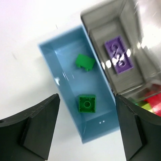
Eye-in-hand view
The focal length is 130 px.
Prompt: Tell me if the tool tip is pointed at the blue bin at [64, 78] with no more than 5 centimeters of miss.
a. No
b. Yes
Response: a. No

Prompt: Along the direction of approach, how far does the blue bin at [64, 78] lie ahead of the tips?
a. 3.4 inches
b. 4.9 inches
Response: a. 3.4 inches

